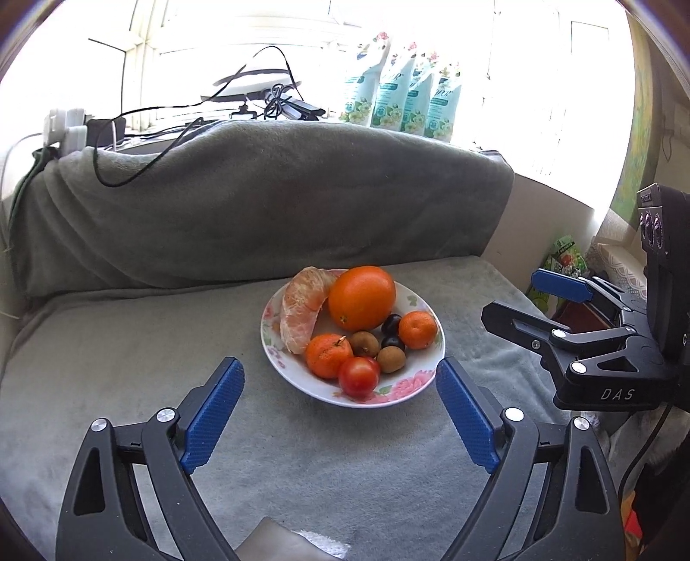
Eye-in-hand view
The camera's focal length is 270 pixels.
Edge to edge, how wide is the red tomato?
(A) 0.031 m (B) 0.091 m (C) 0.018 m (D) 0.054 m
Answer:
A
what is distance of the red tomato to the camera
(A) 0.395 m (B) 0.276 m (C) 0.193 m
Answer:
C
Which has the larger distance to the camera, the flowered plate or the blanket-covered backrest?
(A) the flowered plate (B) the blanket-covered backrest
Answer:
B
